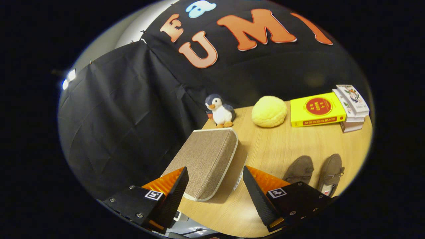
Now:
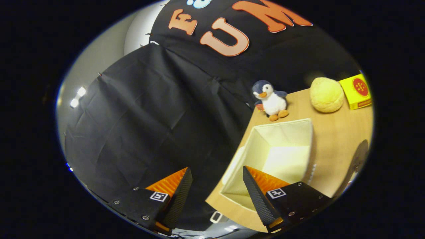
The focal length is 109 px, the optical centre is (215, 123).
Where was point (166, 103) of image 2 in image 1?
[135, 101]
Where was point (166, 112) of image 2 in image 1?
[133, 108]
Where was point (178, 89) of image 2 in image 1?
[148, 90]
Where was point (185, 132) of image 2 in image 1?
[146, 129]
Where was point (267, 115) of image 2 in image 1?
[216, 124]
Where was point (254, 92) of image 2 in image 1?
[206, 103]
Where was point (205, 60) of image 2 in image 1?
[178, 67]
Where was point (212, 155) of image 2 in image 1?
[166, 154]
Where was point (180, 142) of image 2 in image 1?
[141, 138]
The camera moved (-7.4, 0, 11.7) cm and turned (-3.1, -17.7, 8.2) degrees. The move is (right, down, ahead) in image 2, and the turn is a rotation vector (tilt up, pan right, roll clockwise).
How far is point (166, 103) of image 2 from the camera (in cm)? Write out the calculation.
Match in image 1: (135, 101)
Lens distortion: too large to triangulate
Depth by eye ≈ 77.8 cm
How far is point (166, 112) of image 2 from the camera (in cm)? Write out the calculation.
Match in image 1: (133, 108)
Lens distortion: too large to triangulate
Depth by eye ≈ 76.9 cm
